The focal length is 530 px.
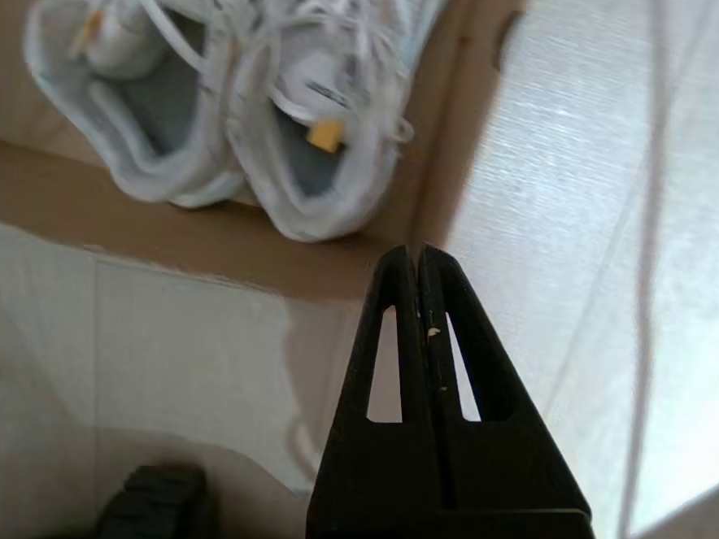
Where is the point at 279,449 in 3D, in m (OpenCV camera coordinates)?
(-0.076, 0.170, 0.493)

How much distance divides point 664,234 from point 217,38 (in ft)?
1.168

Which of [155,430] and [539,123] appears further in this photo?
[155,430]

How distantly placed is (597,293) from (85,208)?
38.1 centimetres

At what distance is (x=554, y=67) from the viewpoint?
0.365 metres

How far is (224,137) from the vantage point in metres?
0.273

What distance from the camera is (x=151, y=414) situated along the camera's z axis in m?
0.481

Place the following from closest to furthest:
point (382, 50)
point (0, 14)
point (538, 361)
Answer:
1. point (382, 50)
2. point (0, 14)
3. point (538, 361)

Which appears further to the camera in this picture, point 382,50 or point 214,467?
point 214,467

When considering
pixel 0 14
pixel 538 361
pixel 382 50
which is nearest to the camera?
pixel 382 50

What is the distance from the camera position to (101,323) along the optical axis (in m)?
0.447

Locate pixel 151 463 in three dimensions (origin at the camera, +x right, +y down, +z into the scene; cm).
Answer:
(-19.9, 18.6, 50.1)

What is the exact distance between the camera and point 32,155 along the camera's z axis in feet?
1.205

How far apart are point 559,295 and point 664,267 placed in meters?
0.085

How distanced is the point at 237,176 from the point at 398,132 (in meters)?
0.112

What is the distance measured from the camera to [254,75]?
25.1 cm

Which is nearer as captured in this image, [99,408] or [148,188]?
[148,188]

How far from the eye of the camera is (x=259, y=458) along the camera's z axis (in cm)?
49.7

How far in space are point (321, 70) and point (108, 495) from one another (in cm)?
46.1

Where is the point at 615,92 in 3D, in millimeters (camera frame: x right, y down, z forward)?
(182, -126, 370)

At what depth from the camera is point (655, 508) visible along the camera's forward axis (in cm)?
50.8

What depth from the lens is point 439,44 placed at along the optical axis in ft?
1.171

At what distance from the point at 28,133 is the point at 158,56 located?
0.497ft
